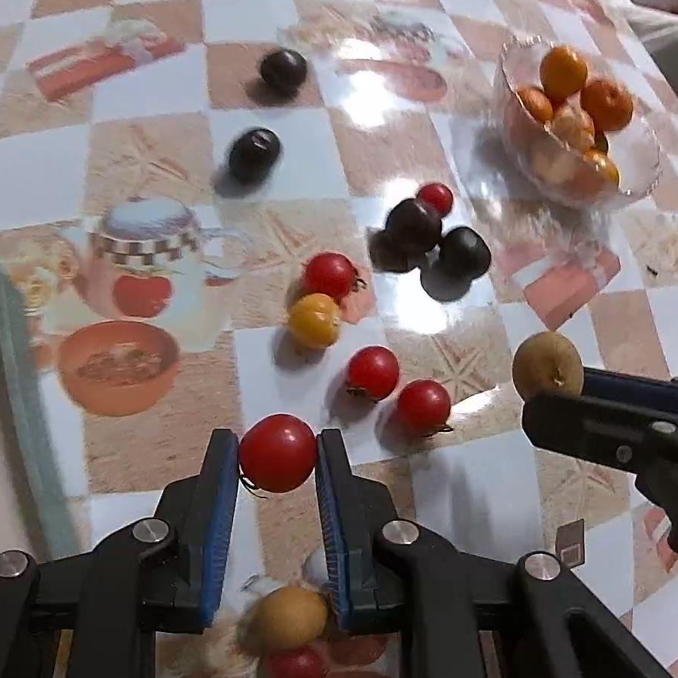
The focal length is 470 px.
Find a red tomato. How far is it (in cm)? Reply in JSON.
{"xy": [277, 454], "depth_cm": 11.2}
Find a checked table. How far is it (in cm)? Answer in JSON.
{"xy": [153, 126], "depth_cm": 22.5}
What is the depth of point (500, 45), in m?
0.30
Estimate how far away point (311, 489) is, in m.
0.18
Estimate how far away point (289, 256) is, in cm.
20.8
